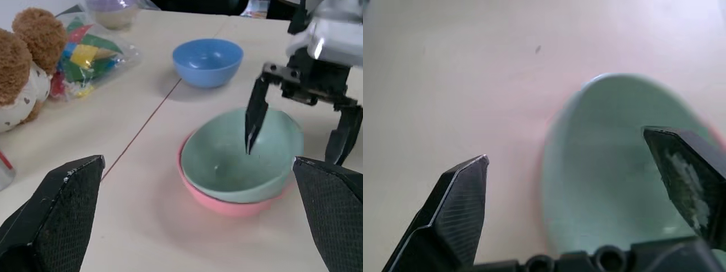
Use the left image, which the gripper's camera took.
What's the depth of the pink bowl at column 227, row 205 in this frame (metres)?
0.242 metres.
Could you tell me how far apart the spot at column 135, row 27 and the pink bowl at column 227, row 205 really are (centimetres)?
58.6 centimetres.
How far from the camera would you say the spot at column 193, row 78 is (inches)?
17.7 inches.
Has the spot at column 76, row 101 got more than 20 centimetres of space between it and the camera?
Yes.
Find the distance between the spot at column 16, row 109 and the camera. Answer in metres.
0.365 metres.
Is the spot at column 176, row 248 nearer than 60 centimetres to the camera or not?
Yes.
